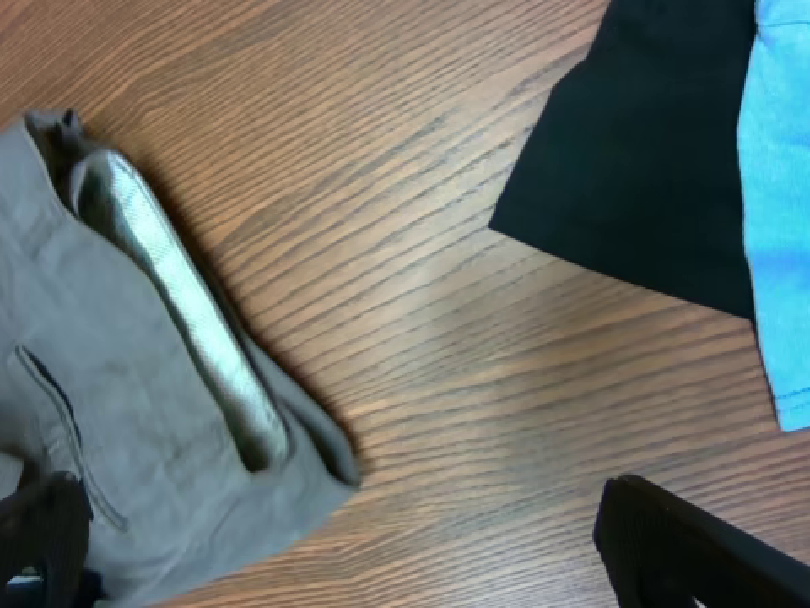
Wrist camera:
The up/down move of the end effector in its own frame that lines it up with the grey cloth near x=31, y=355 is 9.6 cm down.
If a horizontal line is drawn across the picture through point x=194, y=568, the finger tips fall above it.
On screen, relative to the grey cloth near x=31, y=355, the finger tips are lower.
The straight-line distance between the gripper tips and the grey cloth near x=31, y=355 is 30.4 cm.
